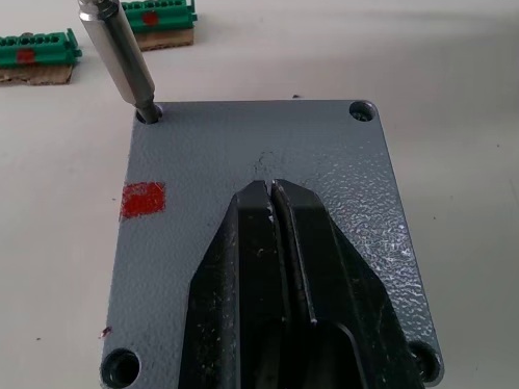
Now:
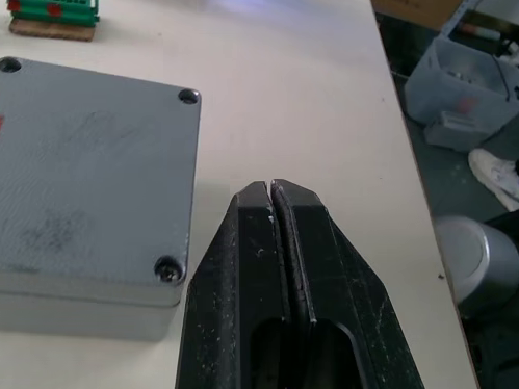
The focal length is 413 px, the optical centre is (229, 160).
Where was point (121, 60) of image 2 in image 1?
[230, 61]
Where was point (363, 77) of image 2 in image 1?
[509, 22]
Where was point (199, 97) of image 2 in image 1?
[374, 109]
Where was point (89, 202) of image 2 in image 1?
hidden
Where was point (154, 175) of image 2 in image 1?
[361, 231]
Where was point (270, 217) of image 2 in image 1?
on the gripper
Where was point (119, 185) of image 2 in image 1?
hidden
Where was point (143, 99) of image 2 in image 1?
[310, 126]
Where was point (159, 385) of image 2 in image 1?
out of view
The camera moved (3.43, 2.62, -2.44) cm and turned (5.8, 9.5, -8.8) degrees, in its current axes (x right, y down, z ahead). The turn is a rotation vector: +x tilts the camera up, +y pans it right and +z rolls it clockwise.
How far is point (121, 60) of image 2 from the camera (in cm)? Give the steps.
Match in image 1: (230, 61)
Lens distortion: small
With the camera's turn undone = (230, 61) rotated by (-5.8, -9.5, 8.8) degrees = (174, 100)
Disparity in x = 174 − 121 = 53 px
Pixels from centre = 174 − 229 = -55 px
Depth = (focal length × move right − pixels from centre × move ahead) / disparity = (413 × 3.43 − (-55) × (-2.44)) / 53 = (1416.59 − 134.2) / 53 = 1282.39 / 53 = 24.2 cm
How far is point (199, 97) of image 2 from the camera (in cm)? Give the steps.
Match in image 1: (374, 109)
Lens distortion: small
With the camera's turn undone = (374, 109) rotated by (-5.8, -9.5, 8.8) degrees = (303, 169)
Disparity in x = 303 − 199 = 104 px
Pixels from centre = 303 − 229 = 74 px
Depth = (focal length × move right − pixels from centre × move ahead) / disparity = (413 × 3.43 − 74 × (-2.44)) / 104 = (1416.59 − (-180.56)) / 104 = 1597.15 / 104 = 15.4 cm
